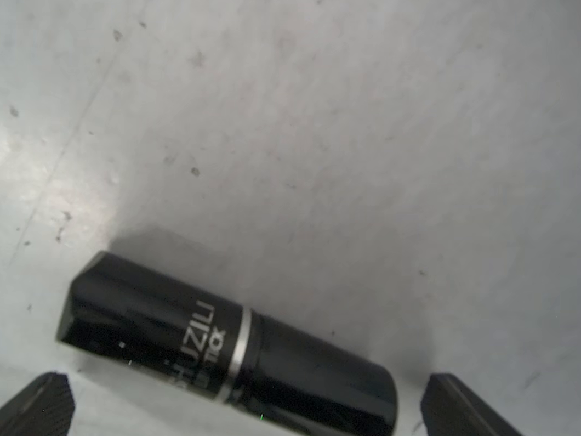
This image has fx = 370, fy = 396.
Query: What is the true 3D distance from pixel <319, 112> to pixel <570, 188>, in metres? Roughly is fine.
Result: Best guess: 0.06 metres.
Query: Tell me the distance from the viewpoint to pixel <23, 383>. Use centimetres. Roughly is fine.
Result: The depth is 10 centimetres.
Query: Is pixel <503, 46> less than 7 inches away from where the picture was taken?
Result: yes
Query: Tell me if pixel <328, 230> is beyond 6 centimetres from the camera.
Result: yes
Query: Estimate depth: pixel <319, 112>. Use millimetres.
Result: 80 millimetres or so.
